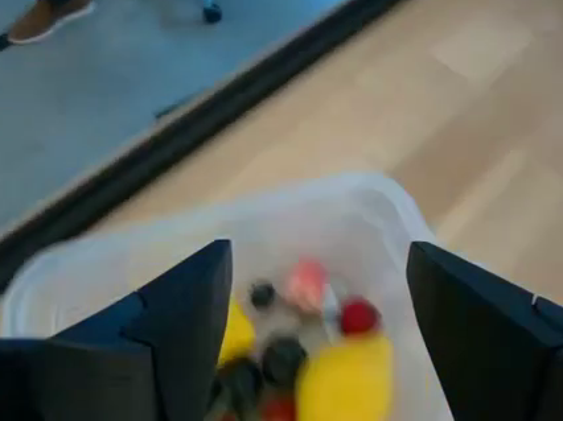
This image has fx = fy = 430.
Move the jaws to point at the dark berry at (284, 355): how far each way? Left by 0.9 cm and down by 9.7 cm
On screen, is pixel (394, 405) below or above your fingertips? Below
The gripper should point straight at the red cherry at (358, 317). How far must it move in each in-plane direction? Right by 3.3 cm and down by 9.5 cm
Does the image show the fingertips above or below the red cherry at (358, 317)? Above
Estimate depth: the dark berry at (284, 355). Approx. 21.5 cm
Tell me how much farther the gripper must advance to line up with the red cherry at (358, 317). Approx. 10.4 cm
